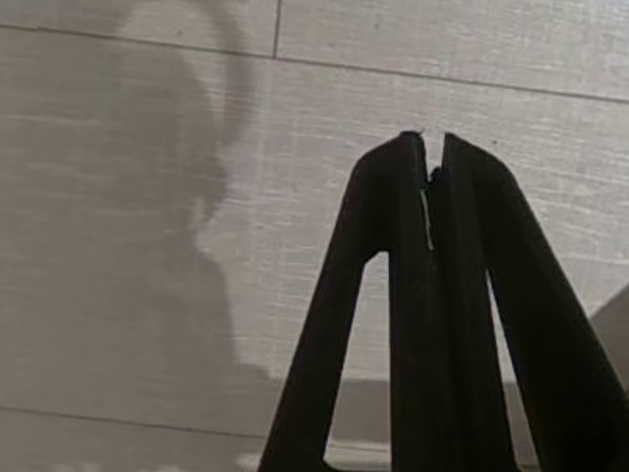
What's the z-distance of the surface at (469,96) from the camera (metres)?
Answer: 0.44
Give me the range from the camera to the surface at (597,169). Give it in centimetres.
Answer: 45
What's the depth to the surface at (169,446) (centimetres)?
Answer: 53
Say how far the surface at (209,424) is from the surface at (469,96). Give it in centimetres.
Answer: 21
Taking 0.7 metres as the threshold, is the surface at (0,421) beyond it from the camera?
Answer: no
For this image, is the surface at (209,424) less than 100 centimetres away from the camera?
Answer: yes
